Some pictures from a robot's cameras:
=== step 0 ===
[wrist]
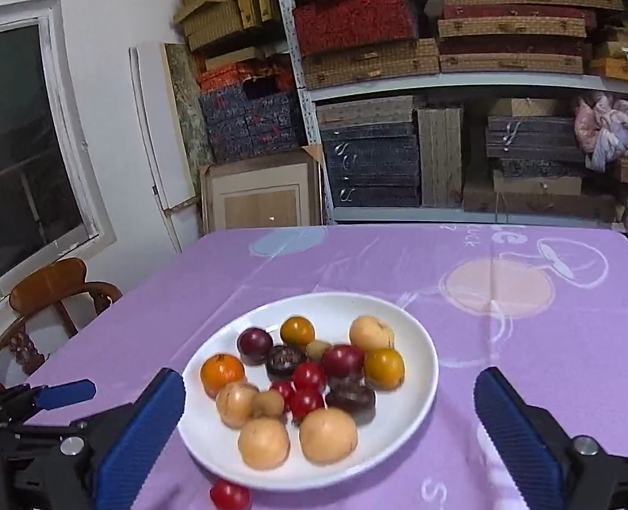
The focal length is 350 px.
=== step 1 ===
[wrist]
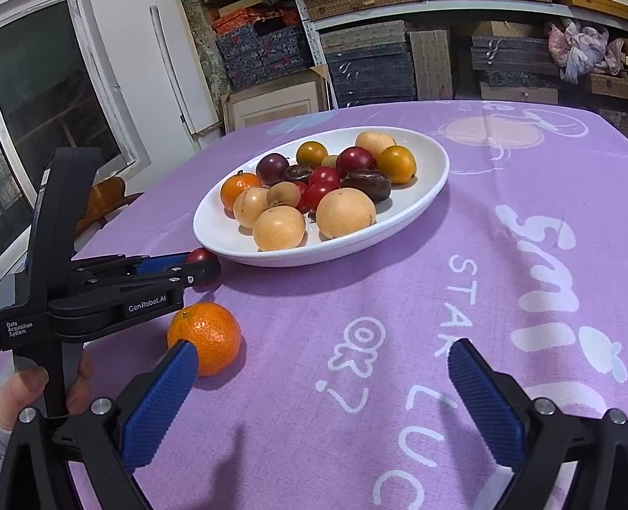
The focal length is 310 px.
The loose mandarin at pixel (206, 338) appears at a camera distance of 15.8 cm.
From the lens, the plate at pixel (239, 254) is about 21.1 cm away.
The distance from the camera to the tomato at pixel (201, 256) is 24.4 cm.
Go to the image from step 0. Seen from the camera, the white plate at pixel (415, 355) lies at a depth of 32.3 cm.
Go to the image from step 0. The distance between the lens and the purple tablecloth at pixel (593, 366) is 26.4 cm.
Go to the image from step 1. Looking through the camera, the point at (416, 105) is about 55.1 cm away.
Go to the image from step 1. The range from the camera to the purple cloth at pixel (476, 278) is 18.3 cm.
